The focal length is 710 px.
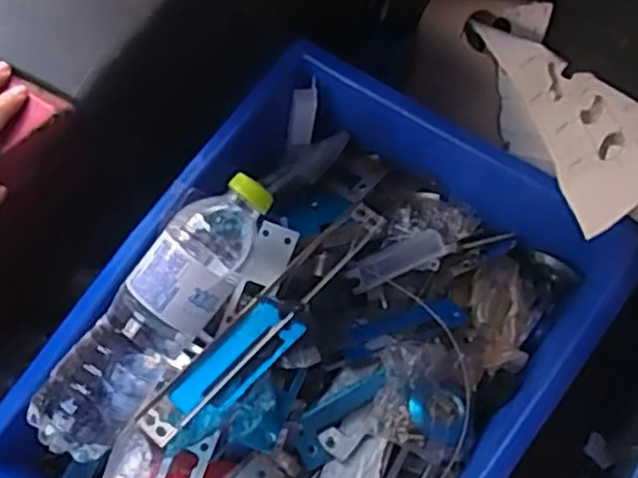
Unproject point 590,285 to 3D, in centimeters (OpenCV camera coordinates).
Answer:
(21.6, 3.7, 58.0)

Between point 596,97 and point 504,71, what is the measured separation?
10.6 centimetres

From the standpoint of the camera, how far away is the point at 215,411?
1.629 feet

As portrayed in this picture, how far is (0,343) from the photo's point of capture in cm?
59.8

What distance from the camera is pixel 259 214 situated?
0.50m

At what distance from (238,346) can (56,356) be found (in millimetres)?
133

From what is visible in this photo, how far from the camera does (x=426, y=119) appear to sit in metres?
0.55

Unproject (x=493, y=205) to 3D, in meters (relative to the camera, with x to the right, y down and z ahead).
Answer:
(0.140, -0.027, 0.584)

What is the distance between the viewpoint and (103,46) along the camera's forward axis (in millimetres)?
488

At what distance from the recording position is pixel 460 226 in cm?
59.5

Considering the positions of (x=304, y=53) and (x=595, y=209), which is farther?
(x=304, y=53)

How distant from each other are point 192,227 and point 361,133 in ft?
0.63

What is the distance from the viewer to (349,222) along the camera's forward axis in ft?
1.88

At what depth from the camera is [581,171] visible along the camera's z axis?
1.615 ft

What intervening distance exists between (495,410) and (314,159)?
248 millimetres

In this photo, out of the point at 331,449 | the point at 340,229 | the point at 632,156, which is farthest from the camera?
the point at 340,229

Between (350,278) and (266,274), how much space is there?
0.08 metres

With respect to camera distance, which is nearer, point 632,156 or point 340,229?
point 632,156

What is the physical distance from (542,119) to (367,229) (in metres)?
0.15

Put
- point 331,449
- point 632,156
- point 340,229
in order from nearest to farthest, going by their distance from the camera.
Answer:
1. point 632,156
2. point 331,449
3. point 340,229

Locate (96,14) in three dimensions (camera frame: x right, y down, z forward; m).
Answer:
(-0.153, -0.154, 0.490)

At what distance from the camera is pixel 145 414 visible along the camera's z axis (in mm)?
494

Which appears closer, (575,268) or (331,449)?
(331,449)
